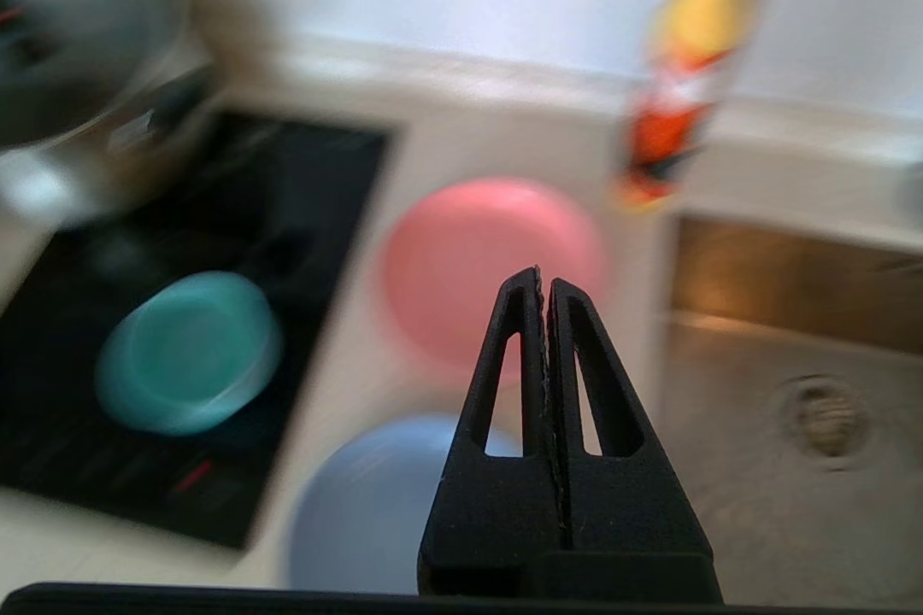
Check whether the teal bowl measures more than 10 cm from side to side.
yes

